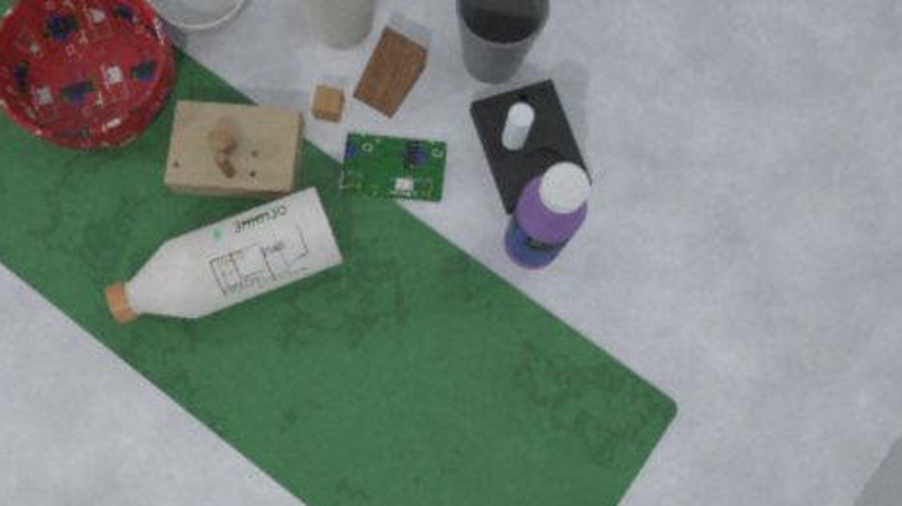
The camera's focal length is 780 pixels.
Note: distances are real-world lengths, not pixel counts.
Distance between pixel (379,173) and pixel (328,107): 3in
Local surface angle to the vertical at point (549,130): 90°
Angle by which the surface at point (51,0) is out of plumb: 4°
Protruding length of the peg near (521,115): 2in
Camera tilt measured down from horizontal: 76°
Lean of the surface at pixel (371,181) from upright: 90°
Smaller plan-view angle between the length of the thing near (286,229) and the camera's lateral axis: 22°
